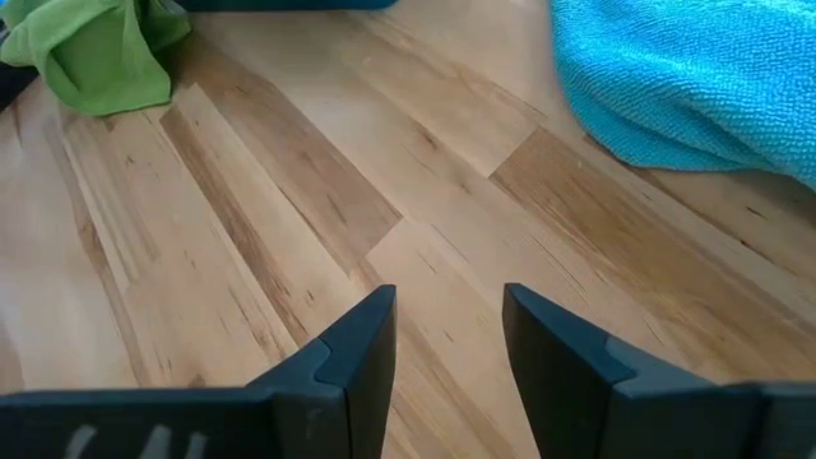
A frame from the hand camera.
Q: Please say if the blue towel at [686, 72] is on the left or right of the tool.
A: I'm going with right.
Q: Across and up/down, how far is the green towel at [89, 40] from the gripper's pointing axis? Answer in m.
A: Move 0.280 m left and 0.085 m up.
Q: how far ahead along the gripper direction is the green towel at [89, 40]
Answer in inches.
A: Around 10.9 in to go.
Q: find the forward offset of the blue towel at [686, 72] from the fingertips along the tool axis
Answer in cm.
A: Roughly 7.2 cm.
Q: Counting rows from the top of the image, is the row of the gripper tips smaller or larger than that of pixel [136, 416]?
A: The row number is smaller for the gripper tips.
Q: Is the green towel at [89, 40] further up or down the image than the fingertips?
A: In the image, the green towel at [89, 40] appears further up.
